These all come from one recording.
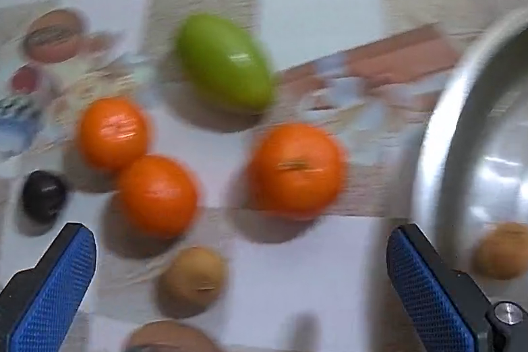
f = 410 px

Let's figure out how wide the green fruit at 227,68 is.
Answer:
about 35 millimeters
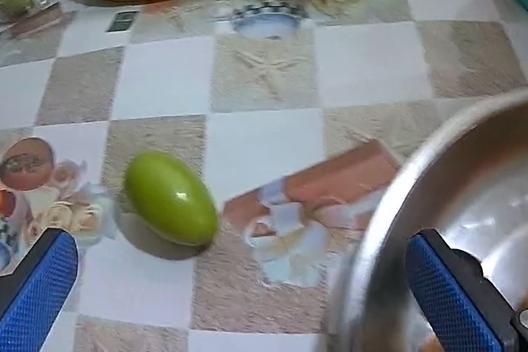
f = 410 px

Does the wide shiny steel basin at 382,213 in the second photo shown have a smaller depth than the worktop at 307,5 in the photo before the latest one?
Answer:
yes
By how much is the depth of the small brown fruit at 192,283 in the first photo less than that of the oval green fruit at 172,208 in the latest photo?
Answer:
34 millimeters
